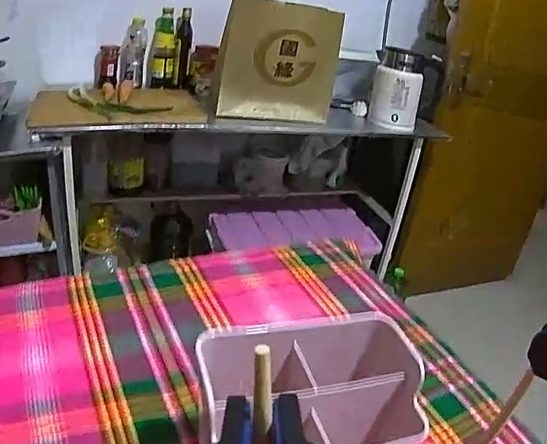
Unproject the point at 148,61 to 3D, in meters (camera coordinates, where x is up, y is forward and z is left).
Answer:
(0.521, 1.398, 0.390)

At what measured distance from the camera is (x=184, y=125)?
3.566 feet

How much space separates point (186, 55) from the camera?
1.408 m

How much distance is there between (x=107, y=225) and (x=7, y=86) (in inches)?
22.09

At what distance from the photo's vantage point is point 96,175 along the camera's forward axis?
1390 millimetres

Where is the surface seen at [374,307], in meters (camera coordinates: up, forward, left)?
(-0.108, 0.587, -0.131)

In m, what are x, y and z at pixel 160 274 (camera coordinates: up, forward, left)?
(-0.066, 0.588, 0.145)

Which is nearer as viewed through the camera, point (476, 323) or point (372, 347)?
point (372, 347)

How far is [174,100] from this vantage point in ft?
4.058

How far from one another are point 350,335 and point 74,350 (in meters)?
0.289

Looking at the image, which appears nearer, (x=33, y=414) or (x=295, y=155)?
(x=33, y=414)

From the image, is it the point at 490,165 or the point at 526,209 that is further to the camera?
the point at 526,209

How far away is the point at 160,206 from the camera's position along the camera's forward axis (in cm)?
158.0

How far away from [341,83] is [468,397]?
1195 millimetres

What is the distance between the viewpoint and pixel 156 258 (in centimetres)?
164.9

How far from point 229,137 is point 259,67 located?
18.09 inches

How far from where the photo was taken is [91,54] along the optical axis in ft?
4.384

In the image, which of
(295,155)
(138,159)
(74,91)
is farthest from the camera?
(295,155)

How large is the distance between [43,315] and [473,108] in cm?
147.2

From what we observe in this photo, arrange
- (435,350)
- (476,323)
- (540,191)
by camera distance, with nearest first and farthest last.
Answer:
1. (435,350)
2. (476,323)
3. (540,191)

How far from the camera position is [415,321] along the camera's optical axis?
56.8cm

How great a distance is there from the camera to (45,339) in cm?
44.8

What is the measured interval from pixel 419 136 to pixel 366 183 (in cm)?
41.1
